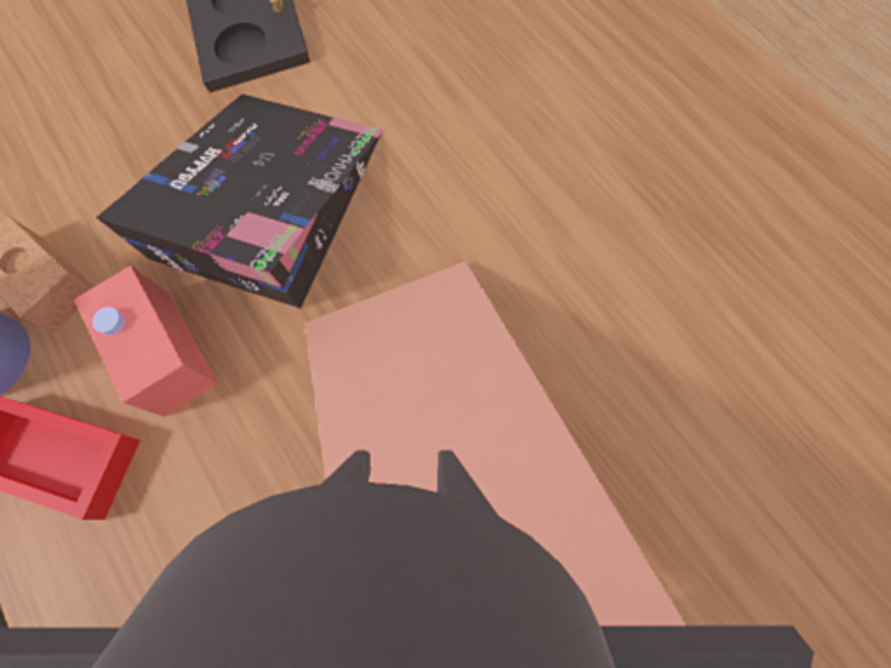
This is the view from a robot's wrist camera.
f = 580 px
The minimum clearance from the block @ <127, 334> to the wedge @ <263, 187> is 1.6 centimetres.
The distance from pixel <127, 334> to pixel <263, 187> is 11.3 centimetres.
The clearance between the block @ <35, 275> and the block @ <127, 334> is 2.8 centimetres.
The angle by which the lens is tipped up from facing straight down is 19 degrees.
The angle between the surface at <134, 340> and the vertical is 90 degrees.
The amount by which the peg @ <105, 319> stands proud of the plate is 0.6 centimetres.
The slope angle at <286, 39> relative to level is 0 degrees.
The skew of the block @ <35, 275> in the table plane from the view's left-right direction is 40 degrees.
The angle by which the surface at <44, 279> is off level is 1 degree.
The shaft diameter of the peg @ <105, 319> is 1.4 centimetres.
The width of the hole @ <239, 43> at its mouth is 3.8 centimetres.
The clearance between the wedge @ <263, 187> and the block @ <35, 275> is 3.6 centimetres.
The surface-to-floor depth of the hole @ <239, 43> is 0.7 centimetres.
